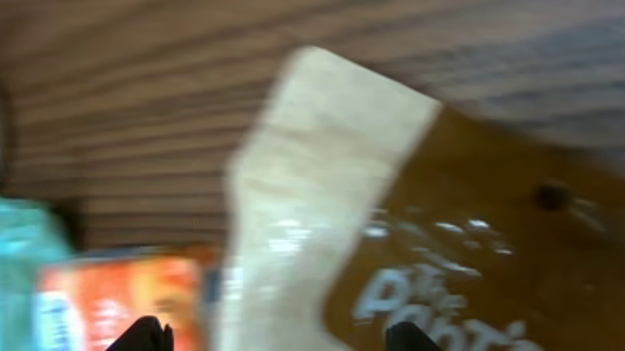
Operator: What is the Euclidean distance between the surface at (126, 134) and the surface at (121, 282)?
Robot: 62 mm
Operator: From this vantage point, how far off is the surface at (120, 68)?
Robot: 209 mm
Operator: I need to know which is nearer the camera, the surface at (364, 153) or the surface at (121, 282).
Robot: the surface at (364, 153)
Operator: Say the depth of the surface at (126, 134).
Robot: 208 mm
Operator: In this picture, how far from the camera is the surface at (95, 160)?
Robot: 216 mm
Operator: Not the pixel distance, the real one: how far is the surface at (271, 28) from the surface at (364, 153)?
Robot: 69 mm
